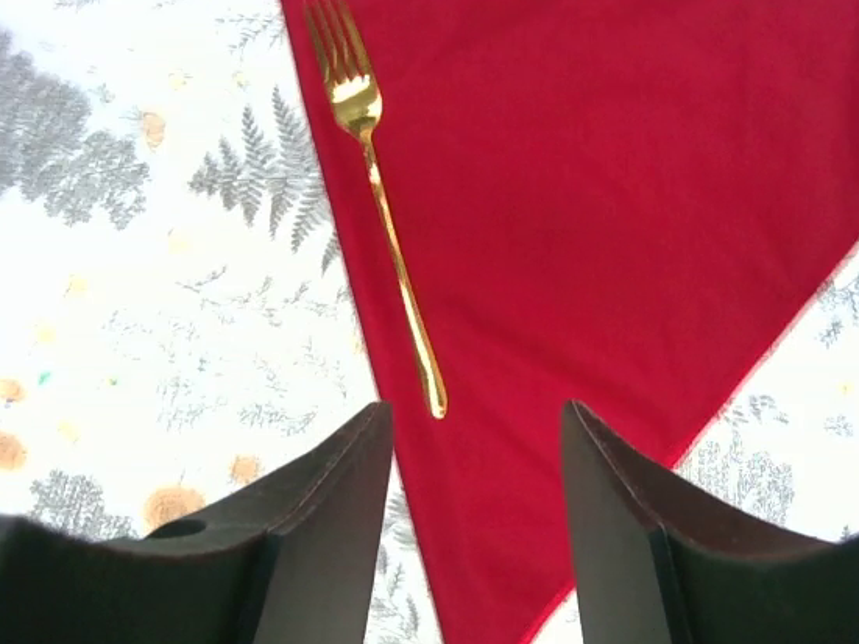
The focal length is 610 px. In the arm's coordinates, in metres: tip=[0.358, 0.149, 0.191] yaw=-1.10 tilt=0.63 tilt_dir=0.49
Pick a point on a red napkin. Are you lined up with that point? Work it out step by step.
Red napkin: at (638, 150)
Where the gripper would land if it went straight down: (484, 290)
Gap right in the image ≈ 0.077 m
Gap up in the image ≈ 0.071 m
Image right, in the arm's axes = (cos(yaw), sin(yaw)) = (cos(-1.10), sin(-1.10)) = (0.454, -0.891)
Image up, in the arm's axes = (-sin(yaw), cos(yaw)) = (0.891, 0.454)
Move = gap right × image right + gap up × image up = 0.077 × (0.454, -0.891) + 0.071 × (0.891, 0.454) = (0.098, -0.036) m
Target = tip + move = (0.358, 0.149) + (0.098, -0.036) = (0.456, 0.113) m
Distance to move = √(0.098² + (-0.036)²) = 0.104 m
Lined up (within 0.02 m)? 0.104 ≥ 0.02, so no
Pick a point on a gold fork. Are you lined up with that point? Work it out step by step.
Gold fork: at (346, 72)
Where the gripper would land if it went straight down: (484, 290)
Gap right in the image ≈ -0.068 m
Gap up in the image ≈ 0.107 m
Image right, in the arm's axes = (cos(yaw), sin(yaw)) = (cos(-1.10), sin(-1.10)) = (0.454, -0.891)
Image up, in the arm's axes = (-sin(yaw), cos(yaw)) = (0.891, 0.454)
Move = gap right × image right + gap up × image up = -0.068 × (0.454, -0.891) + 0.107 × (0.891, 0.454) = (0.064, 0.109) m
Target = tip + move = (0.358, 0.149) + (0.064, 0.109) = (0.422, 0.258) m
Distance to move = √(0.064² + 0.109²) = 0.126 m
Lined up (within 0.02 m)? 0.126 ≥ 0.02, so no
